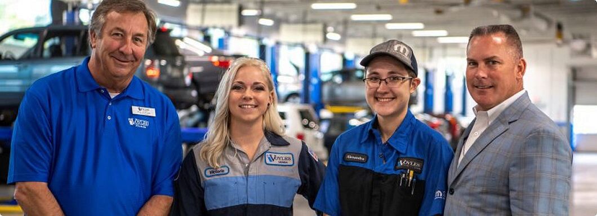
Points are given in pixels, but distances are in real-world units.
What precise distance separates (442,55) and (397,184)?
33.6 metres

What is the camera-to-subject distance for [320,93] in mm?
21344

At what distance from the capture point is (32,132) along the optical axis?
2.58 meters

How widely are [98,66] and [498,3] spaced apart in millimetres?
18539

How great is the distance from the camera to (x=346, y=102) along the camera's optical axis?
67.9 ft

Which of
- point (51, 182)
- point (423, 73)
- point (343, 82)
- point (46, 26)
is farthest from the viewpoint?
point (423, 73)

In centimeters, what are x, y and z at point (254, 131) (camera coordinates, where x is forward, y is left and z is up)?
(295, 18, -9)

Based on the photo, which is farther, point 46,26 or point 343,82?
point 343,82

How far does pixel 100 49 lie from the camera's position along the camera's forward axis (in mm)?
2674

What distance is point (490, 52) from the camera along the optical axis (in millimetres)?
2486

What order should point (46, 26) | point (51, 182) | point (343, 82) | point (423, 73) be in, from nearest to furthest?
point (51, 182)
point (46, 26)
point (343, 82)
point (423, 73)

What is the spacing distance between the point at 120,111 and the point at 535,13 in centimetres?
2177

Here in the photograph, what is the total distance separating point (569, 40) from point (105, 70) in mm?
28990

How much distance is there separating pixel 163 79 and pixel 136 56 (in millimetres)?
6526

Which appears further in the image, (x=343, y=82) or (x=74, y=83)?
(x=343, y=82)

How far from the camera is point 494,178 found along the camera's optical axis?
2.38 meters

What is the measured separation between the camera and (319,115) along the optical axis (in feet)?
68.9

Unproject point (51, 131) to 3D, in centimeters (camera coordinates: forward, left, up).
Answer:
(263, 89, -8)

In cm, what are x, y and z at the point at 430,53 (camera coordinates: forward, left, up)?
(3331, -601, 249)

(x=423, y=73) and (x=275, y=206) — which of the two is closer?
(x=275, y=206)

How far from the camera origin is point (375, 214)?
105 inches

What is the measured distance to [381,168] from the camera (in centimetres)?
268

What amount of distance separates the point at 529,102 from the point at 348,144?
68 cm
